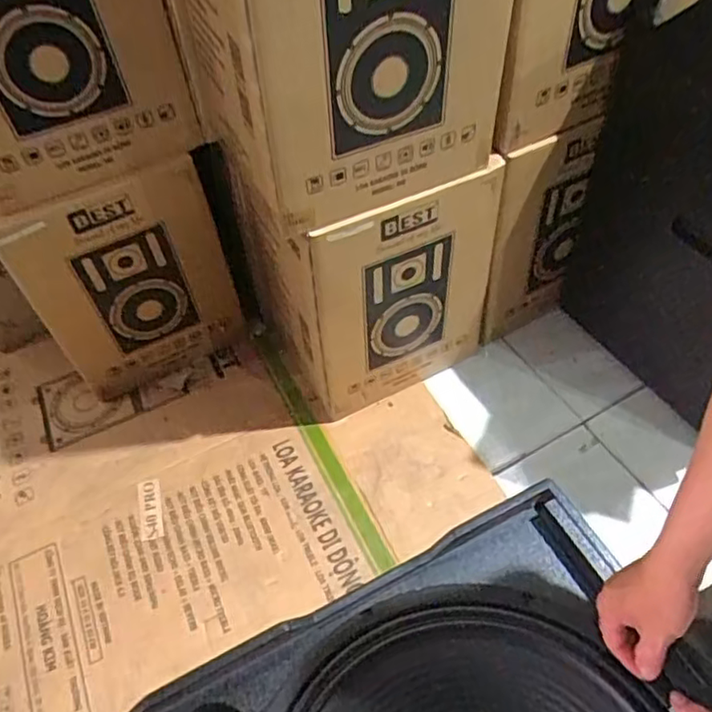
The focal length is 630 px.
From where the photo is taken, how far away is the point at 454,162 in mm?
1060

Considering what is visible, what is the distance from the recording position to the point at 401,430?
4.606 ft

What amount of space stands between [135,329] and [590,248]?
1.05 meters

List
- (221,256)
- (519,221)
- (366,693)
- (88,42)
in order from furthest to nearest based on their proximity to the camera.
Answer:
1. (221,256)
2. (519,221)
3. (88,42)
4. (366,693)

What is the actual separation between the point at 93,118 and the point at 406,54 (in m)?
0.54

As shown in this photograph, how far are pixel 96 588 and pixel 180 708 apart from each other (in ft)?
2.25

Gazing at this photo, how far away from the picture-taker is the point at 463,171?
42.67 inches

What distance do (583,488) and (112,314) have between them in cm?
105.9

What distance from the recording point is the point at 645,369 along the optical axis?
1.61 m

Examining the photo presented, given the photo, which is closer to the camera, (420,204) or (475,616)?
(475,616)

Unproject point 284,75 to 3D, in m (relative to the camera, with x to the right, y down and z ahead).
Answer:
(-0.101, -0.394, 0.885)

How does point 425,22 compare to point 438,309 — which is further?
point 438,309

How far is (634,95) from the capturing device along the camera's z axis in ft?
3.87

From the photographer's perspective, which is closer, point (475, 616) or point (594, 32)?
point (475, 616)

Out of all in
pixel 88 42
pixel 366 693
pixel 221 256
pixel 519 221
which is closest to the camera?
pixel 366 693

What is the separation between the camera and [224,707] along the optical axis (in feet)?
2.09

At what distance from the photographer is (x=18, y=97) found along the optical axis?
0.96 meters

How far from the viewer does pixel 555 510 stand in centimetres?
70.4

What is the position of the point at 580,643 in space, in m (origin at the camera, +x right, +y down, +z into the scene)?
(0.230, 0.294, 0.644)

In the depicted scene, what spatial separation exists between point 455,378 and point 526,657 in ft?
2.90

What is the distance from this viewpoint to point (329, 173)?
3.127 ft

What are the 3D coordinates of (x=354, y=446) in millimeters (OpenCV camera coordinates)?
(-3, 199, 1386)

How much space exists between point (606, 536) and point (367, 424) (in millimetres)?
536
